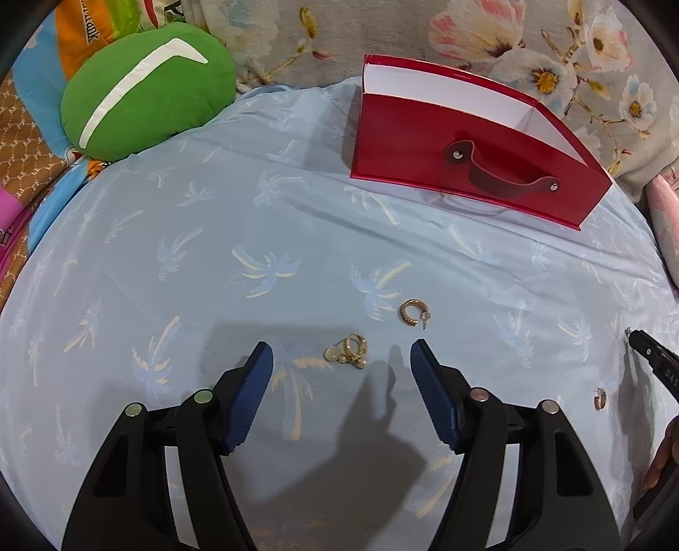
**The spot at pixel (x=299, y=293) closer than the spot at pixel (x=357, y=222)?
A. No
B. Yes**
B

**What's the z-distance of the spot at pixel (x=483, y=224) from the camera?
A. 22 centimetres
B. 48 centimetres**
A

**depth of the spot at pixel (x=313, y=387)
A. 27 centimetres
B. 13 centimetres
C. 6 centimetres
D. 3 centimetres**
B

**Which is more close to camera, the spot at pixel (x=127, y=378) or the spot at pixel (x=148, y=176)?
A. the spot at pixel (x=148, y=176)
B. the spot at pixel (x=127, y=378)**
B

**I need the actual distance from the spot at pixel (x=325, y=430) to the spot at pixel (x=483, y=224), not the on-screen one.
A. 44 centimetres
B. 22 centimetres**
B

**Tell me the distance from the viewpoint to the spot at pixel (x=325, y=430).
A. 11 centimetres
B. 39 centimetres
C. 21 centimetres**
A

